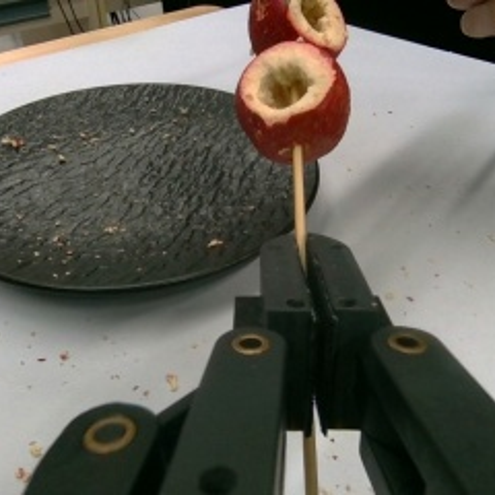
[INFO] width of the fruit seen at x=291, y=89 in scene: 1 in.
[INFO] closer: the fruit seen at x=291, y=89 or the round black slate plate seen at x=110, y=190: The fruit.
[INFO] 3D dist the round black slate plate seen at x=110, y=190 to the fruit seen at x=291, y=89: 7 in.
